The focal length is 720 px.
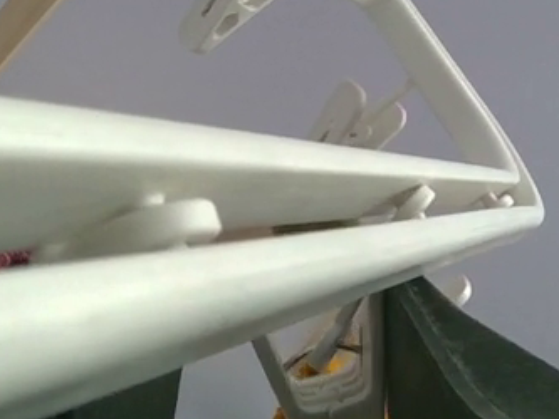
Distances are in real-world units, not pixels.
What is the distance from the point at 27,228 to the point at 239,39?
2.183ft

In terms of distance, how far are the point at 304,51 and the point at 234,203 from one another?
63.6 centimetres

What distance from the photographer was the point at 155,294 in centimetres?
6.4

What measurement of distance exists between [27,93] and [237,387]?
397 millimetres

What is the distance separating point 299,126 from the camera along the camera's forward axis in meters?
0.731

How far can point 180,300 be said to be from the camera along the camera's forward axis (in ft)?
0.219

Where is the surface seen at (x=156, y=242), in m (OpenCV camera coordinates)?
(-0.013, 0.003, 0.075)

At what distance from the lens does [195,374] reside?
0.831m

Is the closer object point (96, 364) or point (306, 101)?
point (96, 364)

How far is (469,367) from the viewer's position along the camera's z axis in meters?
0.086

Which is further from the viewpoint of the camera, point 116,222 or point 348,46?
point 348,46

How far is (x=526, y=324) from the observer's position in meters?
0.722

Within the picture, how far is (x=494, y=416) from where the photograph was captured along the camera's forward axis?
0.068 metres

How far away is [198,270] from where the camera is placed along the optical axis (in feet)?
0.232

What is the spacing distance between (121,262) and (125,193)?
0.037ft

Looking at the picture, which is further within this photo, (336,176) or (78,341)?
(336,176)

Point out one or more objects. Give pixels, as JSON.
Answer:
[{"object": "clip", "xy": [326, 398]}]

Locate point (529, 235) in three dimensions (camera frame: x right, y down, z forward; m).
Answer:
(0.241, 0.025, 0.691)
